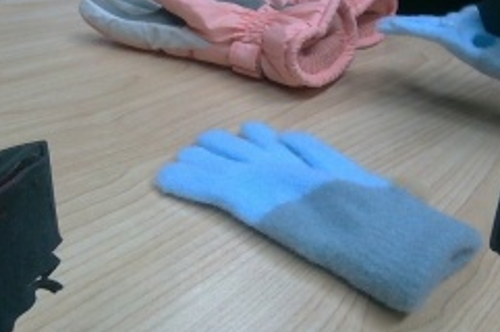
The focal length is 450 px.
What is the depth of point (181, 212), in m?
0.20
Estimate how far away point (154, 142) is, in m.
0.25
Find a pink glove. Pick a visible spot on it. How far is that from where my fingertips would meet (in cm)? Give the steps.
Where the fingertips would meet: pixel (270, 175), depth ≈ 11.4 cm
Pink glove: pixel (289, 46), depth ≈ 27.7 cm
Ahead = object depth − fingertip depth = 27.7 − 11.4 = 16.3 cm
Right of the fingertips ≈ 2.5 cm
Down from the fingertips ≈ -6.8 cm
Distance = √(ahead² + right² + down²) = √(16.3² + 2.5² + (-6.8)²) = 17.8 cm
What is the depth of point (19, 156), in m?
0.08
